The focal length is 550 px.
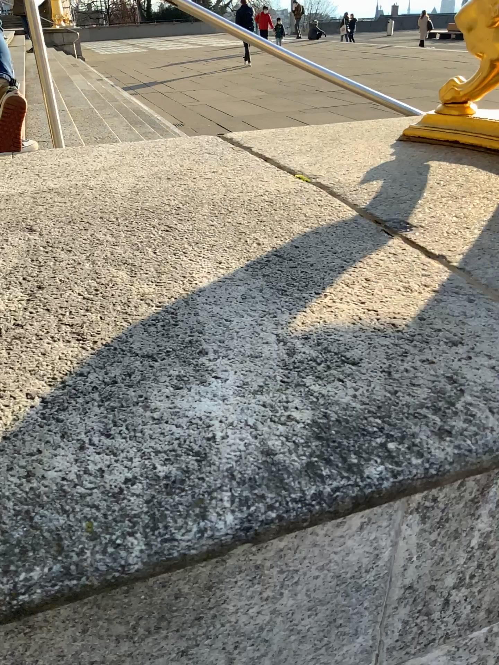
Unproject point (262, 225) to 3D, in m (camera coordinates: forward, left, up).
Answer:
(0.90, -0.02, 0.16)

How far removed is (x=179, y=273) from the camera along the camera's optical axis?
751 mm

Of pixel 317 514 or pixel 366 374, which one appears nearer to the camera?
pixel 317 514

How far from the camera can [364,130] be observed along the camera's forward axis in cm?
166

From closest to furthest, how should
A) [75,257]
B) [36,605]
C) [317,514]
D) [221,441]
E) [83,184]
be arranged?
[36,605] < [317,514] < [221,441] < [75,257] < [83,184]

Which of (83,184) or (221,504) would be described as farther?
(83,184)

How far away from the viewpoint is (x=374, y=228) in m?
0.89

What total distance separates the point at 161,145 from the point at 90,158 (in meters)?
0.21

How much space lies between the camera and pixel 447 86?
1418 mm

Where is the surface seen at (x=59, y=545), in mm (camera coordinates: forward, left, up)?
(395, 135, -158)

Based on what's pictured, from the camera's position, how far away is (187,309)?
0.67 meters

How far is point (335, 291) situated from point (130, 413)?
12.6 inches

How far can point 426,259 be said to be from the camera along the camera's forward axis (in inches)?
30.9

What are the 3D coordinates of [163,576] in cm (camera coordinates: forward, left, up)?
(58, 9, -26)

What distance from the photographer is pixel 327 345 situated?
23.7 inches

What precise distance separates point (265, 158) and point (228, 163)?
11 centimetres

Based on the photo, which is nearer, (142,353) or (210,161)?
(142,353)

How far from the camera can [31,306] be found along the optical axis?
69 centimetres

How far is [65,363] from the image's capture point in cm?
58

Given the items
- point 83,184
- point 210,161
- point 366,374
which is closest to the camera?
point 366,374

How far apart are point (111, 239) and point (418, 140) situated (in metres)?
0.97

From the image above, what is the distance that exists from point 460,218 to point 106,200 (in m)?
0.64

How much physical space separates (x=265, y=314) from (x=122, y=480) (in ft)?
0.93
